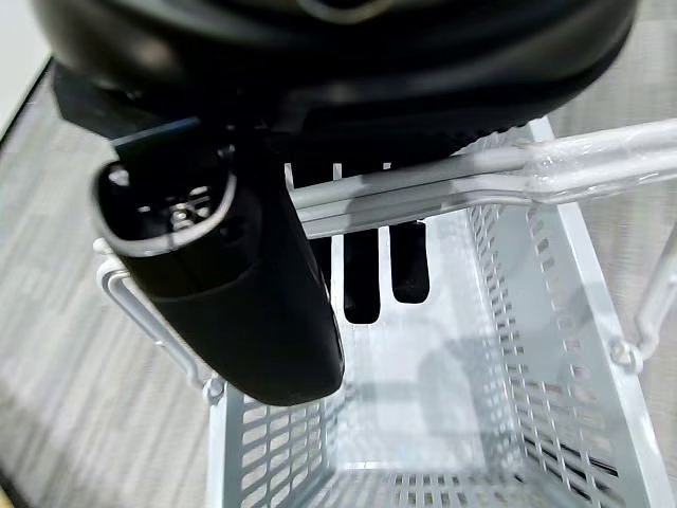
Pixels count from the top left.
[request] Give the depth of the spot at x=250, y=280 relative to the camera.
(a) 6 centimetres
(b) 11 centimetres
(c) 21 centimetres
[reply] a
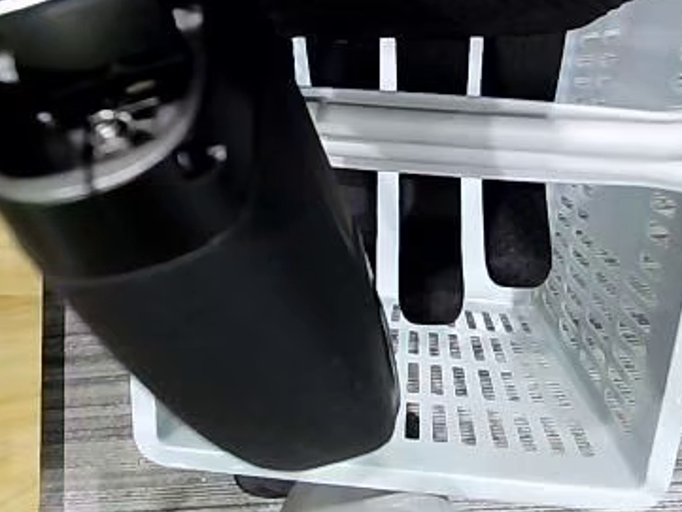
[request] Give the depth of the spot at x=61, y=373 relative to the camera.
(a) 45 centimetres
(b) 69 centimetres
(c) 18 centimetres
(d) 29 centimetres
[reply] b
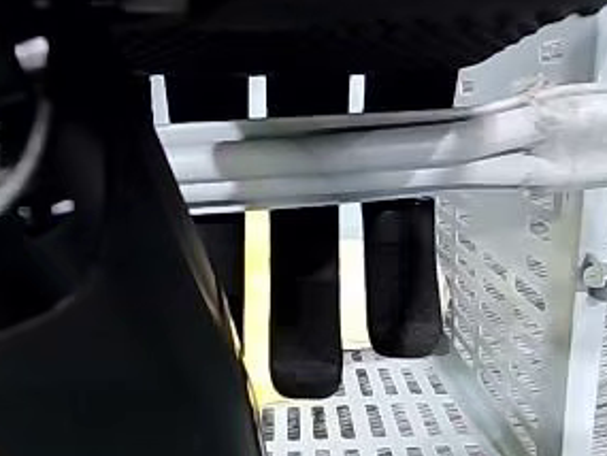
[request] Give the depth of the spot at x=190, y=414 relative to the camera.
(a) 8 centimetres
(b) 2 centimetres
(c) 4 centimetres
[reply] a
